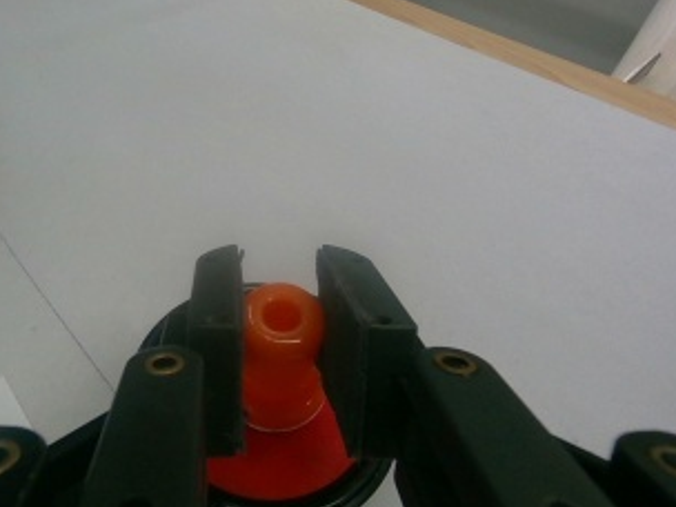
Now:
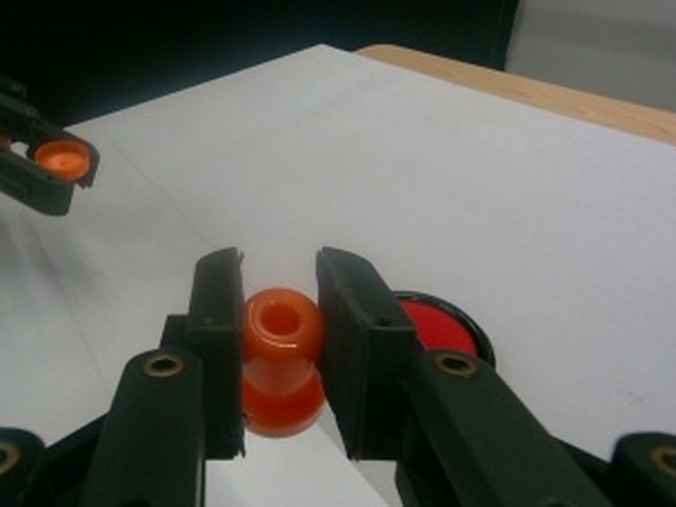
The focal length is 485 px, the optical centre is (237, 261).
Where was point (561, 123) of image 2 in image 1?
[455, 53]
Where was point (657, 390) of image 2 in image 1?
[601, 428]
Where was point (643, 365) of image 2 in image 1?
[580, 389]
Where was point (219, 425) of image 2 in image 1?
on the gripper
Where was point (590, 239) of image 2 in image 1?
[499, 200]
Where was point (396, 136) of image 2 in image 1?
[264, 51]
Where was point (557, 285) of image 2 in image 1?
[466, 266]
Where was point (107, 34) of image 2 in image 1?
out of view
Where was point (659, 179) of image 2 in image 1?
[562, 127]
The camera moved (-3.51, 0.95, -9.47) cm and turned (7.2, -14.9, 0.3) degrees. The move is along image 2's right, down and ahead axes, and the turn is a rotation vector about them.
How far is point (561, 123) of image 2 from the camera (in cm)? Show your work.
Same point in image 1: (455, 53)
Lens distortion: small
With the camera's turn undone = (455, 53) rotated by (-7.2, 14.9, -0.3) degrees = (613, 92)
Disparity in x = 613 - 561 = 52 px
Pixels from centre = 613 - 237 = 376 px
Depth = (focal length * move right - pixels from centre * move ahead) / disparity = (485 * (-3.51) - 376 * (-9.47)) / 52 = (-1702.35 - (-3560.72)) / 52 = 1858.37 / 52 = 35.7 cm
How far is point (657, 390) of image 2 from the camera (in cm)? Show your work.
Same point in image 1: (601, 428)
Lens distortion: small
With the camera's turn undone = (601, 428) rotated by (-7.2, 14.9, -0.3) degrees = (893, 562)
Disparity in x = 893 - 657 = 236 px
Pixels from centre = 893 - 237 = 656 px
Depth = (focal length * move right - pixels from centre * move ahead) / disparity = (485 * (-3.51) - 656 * (-9.47)) / 236 = (-1702.35 - (-6212.32)) / 236 = 4509.97 / 236 = 19.1 cm
